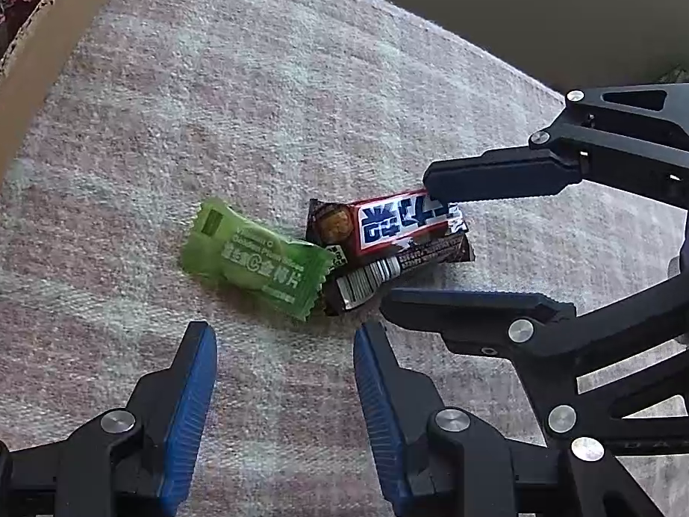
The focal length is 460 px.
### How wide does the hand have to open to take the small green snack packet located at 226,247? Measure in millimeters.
about 21 millimeters

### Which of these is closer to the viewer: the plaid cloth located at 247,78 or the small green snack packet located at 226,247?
the small green snack packet

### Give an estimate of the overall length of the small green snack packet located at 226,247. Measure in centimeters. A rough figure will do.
about 5 centimeters

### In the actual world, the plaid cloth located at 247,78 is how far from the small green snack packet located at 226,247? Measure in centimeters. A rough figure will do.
about 8 centimeters

